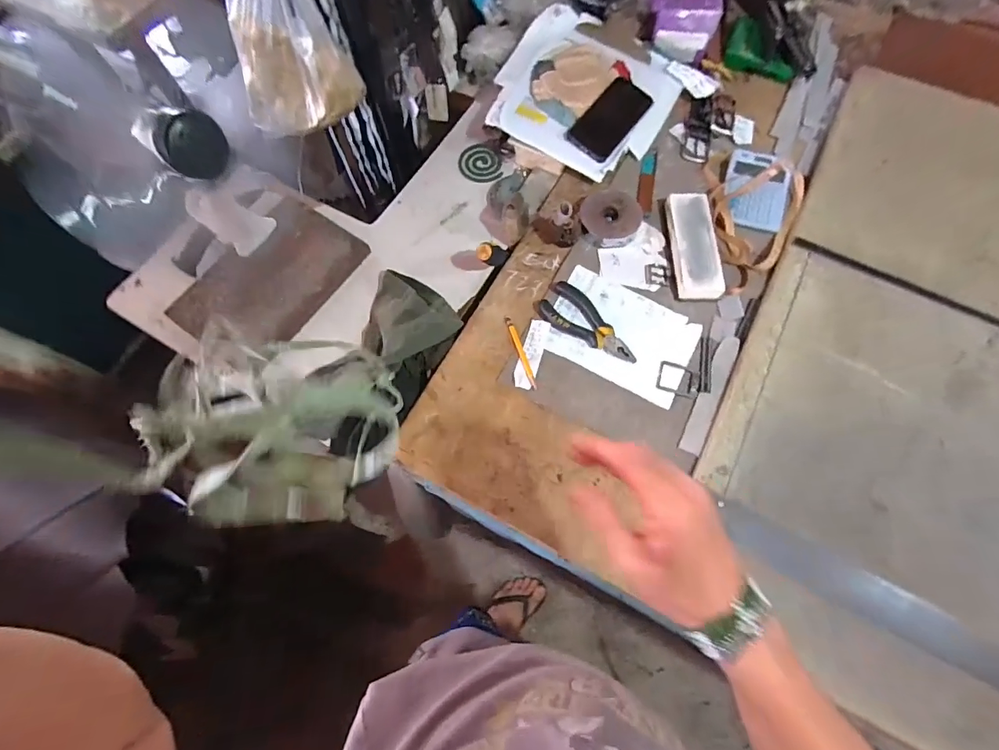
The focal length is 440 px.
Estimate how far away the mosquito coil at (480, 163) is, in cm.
82.7
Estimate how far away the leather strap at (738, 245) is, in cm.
70.5
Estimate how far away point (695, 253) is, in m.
0.678
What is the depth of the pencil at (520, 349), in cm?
64.3
